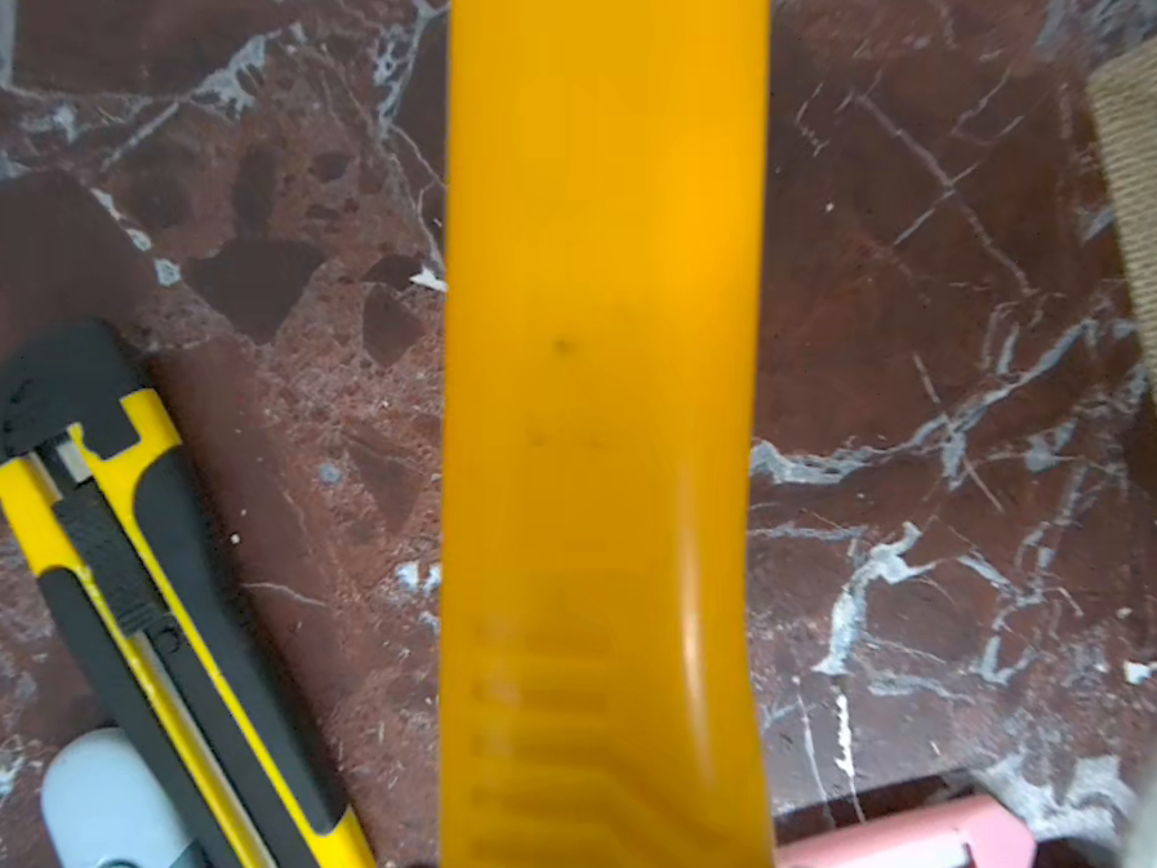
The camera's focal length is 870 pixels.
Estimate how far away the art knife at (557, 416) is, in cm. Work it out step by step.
Actual span ≈ 2.6 cm
Edges: (445, 417), (753, 415)
Apparent span = √((753 - 445)² + (417 - 415)²) = 308 px
Depth = focal length · actual span / apparent span = 870 · 2.6 / 308 = 7.3 cm
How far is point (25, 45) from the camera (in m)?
0.204
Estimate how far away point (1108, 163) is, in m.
0.220
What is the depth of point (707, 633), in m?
0.074
